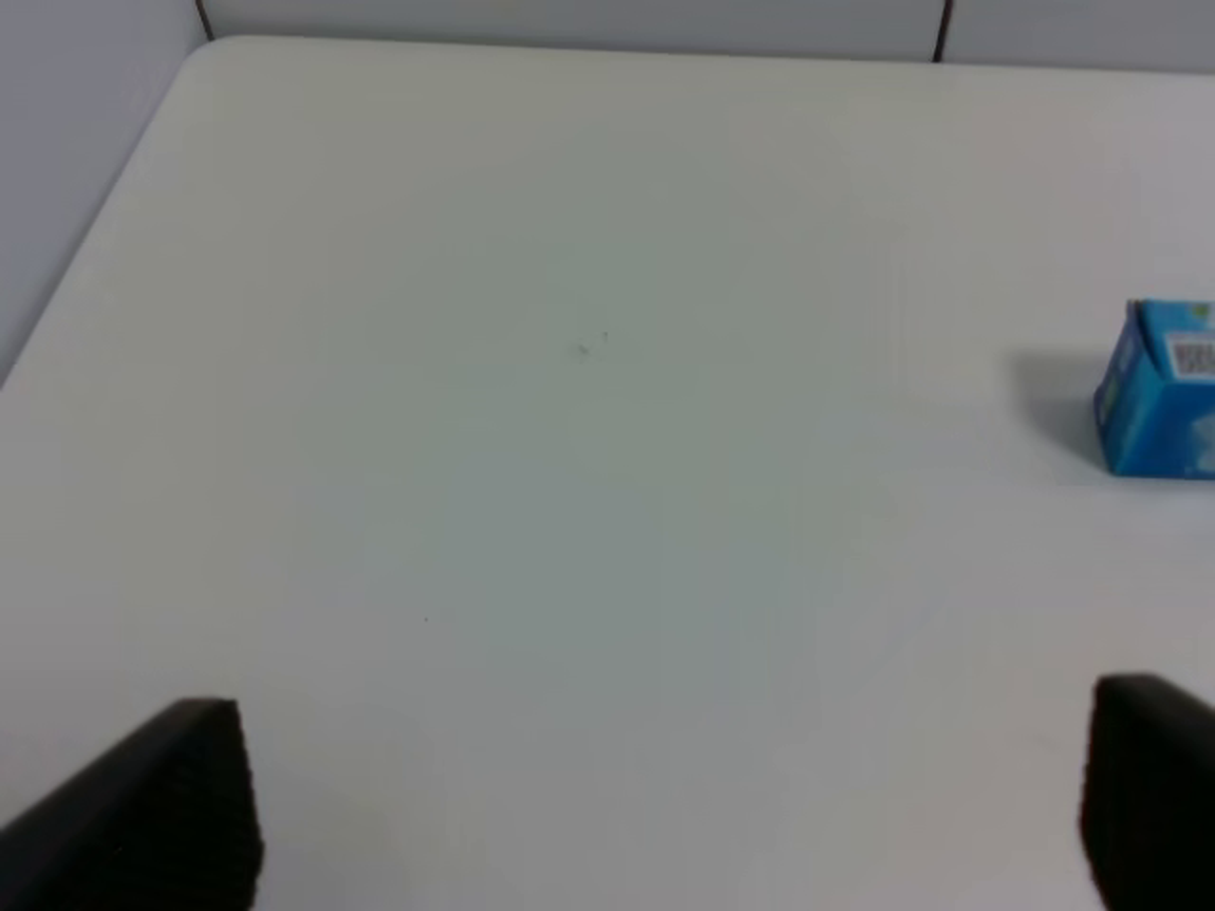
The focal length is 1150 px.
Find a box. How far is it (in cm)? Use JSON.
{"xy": [1153, 403], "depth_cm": 36.8}
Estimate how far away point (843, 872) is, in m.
0.308
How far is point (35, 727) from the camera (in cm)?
33.7
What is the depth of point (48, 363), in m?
0.435
